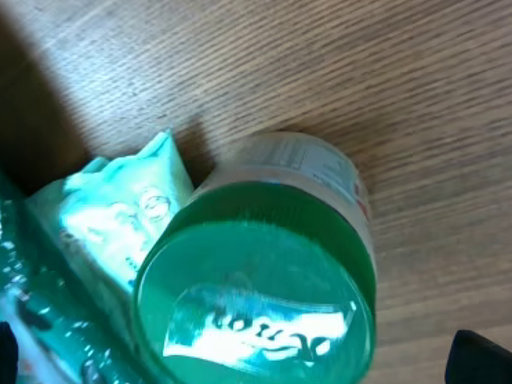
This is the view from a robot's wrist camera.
How big is the sideways gap from the hand to the pale green packet @ (105, 209), and which way in m? Count right as positive.
Answer:
-0.053
Give the depth of the pale green packet @ (105, 209) relative to the camera. Measure in m.
Answer:
0.185
